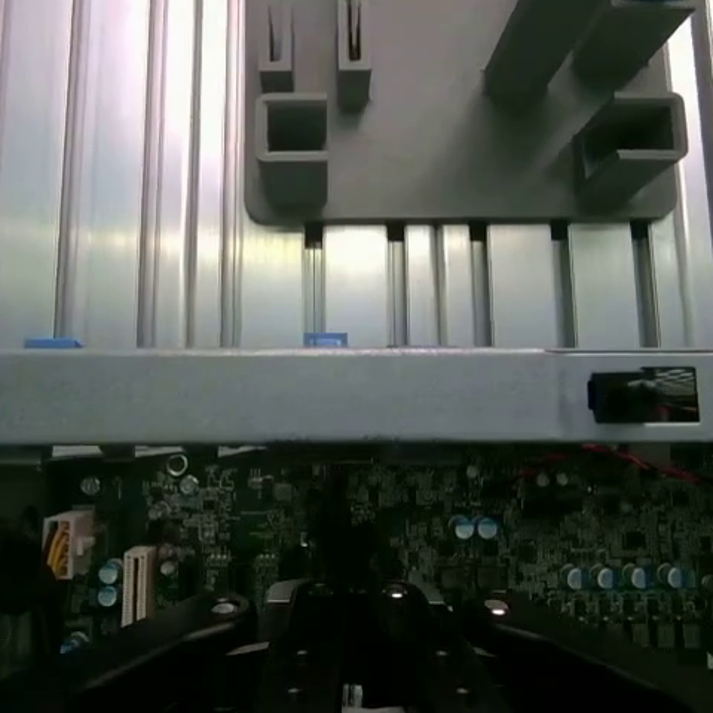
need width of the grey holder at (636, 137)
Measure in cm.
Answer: My estimate is 4 cm.
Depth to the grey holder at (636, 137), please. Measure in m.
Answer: The depth is 0.26 m.
